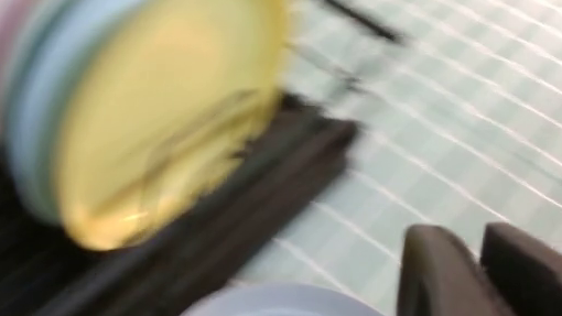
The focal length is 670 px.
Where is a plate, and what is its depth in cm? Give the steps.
Location: (173, 94)
Opposite edges: (55, 184), (286, 16)
Size in pixels = √((286 − 55)² + (184 − 16)²) = 286 px
Actual size ≈ 17.4 cm
Depth = focal length × actual size / size in pixels = 670 × 17.4 / 286 = 40.8 cm
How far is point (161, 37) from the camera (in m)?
0.357
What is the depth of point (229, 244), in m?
0.427
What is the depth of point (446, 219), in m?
0.508
